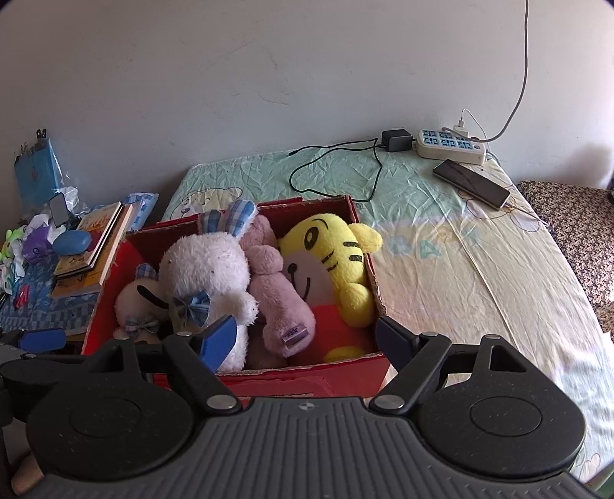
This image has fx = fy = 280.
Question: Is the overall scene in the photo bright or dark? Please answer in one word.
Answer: Bright

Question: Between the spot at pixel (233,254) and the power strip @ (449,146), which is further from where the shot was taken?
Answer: power strip @ (449,146)

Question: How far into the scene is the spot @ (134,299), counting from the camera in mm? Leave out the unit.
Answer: 265

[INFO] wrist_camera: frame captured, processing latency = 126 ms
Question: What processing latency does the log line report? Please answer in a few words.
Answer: 126 ms

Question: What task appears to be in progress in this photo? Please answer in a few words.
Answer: Sorting or packing plush toys

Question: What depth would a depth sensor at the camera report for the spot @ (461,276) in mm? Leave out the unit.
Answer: 371

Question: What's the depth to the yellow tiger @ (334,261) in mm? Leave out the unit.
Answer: 238

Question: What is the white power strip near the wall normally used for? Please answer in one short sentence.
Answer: It is used to supply electricity to several devices from one outlet.

